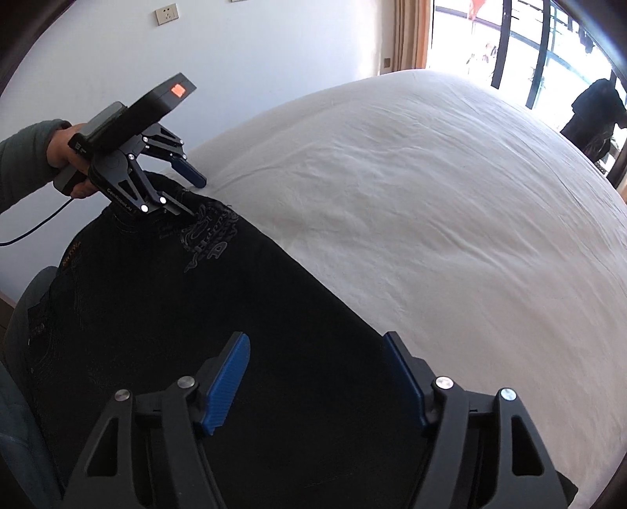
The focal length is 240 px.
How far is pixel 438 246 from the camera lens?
0.670 feet

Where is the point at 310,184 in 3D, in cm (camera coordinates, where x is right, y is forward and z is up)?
(-0.2, 24.9, 9.1)

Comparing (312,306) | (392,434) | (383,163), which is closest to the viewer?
(392,434)

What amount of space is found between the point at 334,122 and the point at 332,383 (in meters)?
0.35

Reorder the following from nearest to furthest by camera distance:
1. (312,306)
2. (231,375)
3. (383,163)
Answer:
(231,375) → (312,306) → (383,163)

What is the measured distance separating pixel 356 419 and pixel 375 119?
15.53 inches

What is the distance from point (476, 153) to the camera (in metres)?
0.28

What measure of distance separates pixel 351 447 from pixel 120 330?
0.23 meters

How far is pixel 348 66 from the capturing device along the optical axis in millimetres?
1175

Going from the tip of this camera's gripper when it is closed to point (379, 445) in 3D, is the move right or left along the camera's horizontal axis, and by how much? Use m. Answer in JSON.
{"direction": "right", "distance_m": 0.043}

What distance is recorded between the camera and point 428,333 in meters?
0.17

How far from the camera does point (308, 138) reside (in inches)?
11.69

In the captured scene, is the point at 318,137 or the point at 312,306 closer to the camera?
the point at 312,306

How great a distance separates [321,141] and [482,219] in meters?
0.22

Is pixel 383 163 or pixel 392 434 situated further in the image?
pixel 383 163

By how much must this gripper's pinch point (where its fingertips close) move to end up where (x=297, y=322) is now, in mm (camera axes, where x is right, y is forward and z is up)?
(-12, 41, -2)

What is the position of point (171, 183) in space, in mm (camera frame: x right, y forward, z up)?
(-173, 246, 105)

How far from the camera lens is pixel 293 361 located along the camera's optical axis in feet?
0.52

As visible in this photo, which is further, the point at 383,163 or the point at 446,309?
the point at 383,163

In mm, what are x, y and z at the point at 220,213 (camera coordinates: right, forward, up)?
(-93, 228, 57)

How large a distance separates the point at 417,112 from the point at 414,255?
0.33 metres

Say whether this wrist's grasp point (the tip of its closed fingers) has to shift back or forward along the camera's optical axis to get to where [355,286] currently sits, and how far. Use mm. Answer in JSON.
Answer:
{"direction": "forward", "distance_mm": 61}

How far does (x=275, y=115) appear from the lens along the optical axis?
0.34 metres

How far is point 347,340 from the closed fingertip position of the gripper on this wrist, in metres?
0.04

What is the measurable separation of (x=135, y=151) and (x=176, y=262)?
0.403 feet

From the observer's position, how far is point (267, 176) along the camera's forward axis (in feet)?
0.85

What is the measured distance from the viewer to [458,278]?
0.19m
